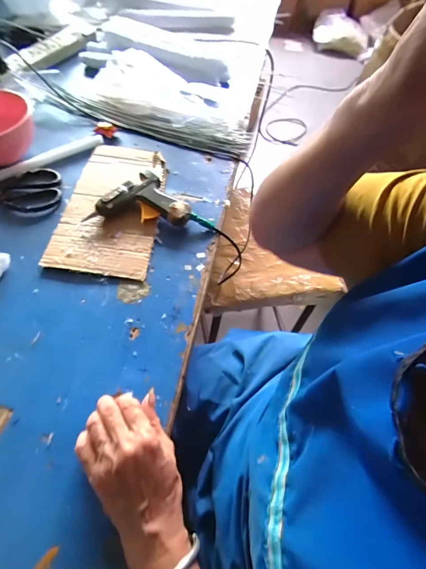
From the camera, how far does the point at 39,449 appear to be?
1.012 feet

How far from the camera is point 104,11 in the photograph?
87.5cm

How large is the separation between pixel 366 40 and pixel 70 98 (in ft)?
6.68

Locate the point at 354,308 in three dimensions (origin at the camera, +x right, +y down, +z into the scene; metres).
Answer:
(0.111, 0.020, 0.265)

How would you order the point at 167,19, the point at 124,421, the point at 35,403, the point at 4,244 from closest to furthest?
1. the point at 124,421
2. the point at 35,403
3. the point at 4,244
4. the point at 167,19

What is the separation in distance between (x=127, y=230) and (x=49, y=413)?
0.856 feet

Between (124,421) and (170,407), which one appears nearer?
(124,421)

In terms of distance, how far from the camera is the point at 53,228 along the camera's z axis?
459 mm

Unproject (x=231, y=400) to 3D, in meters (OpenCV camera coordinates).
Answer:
(0.020, 0.145, 0.402)

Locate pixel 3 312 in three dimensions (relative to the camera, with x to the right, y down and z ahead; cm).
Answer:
(-26.7, 3.6, 38.2)

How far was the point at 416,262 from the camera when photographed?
0.810ft

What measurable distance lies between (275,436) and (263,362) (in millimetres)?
165

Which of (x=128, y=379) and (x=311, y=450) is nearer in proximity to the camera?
(x=311, y=450)

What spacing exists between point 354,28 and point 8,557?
101.61 inches

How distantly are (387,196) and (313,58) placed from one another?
2.16m

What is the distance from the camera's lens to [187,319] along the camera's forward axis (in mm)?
404

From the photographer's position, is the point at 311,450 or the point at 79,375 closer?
the point at 311,450

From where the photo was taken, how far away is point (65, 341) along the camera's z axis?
14.71 inches

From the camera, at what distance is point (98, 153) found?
21.45 inches

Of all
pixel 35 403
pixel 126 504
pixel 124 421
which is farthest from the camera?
pixel 35 403

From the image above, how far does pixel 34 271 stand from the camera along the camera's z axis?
417 mm

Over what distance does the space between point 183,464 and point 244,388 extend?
118 mm

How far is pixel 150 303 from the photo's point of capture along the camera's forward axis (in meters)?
0.41
